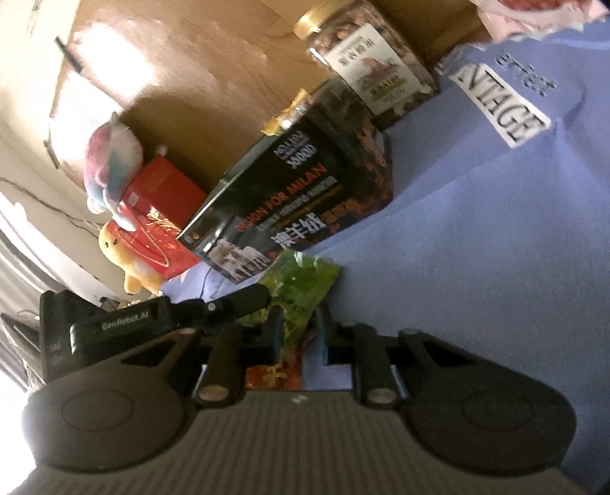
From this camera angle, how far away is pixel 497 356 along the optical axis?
0.078 m

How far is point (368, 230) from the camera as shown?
0.180m

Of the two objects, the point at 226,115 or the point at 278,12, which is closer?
the point at 278,12

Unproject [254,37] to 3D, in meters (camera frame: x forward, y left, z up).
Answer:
(0.316, 0.060, 0.288)

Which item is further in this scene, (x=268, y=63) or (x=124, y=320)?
(x=268, y=63)

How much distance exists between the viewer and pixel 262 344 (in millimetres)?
87

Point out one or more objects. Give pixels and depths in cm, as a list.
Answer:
- blue cloth (477,267): 10.6 cm
- red box (159,213): 43.8 cm
- black box (305,198): 20.1 cm

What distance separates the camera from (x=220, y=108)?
0.413 m

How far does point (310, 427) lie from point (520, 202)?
0.126 meters

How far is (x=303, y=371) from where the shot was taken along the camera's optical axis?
151 millimetres

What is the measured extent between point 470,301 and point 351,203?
0.372 feet

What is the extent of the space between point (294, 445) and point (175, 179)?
511 mm

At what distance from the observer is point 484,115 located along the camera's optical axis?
6.16 inches

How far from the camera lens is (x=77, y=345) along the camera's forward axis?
0.417ft

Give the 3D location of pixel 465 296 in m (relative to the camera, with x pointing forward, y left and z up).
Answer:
(0.103, -0.070, -0.022)

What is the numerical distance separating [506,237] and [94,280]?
3.139 ft

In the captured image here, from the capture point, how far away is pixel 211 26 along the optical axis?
0.305 meters
